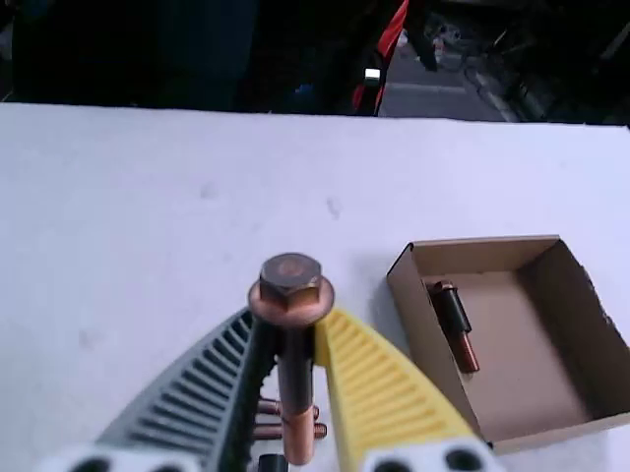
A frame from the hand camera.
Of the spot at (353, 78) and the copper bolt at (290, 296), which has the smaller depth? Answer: copper bolt at (290, 296)
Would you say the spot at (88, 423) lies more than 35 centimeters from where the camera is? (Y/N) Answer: N.
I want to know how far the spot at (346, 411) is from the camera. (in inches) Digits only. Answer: 3.5
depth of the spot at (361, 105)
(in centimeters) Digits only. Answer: 83.4
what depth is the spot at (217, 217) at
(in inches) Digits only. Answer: 14.7
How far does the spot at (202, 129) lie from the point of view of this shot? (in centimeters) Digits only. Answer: 42.8
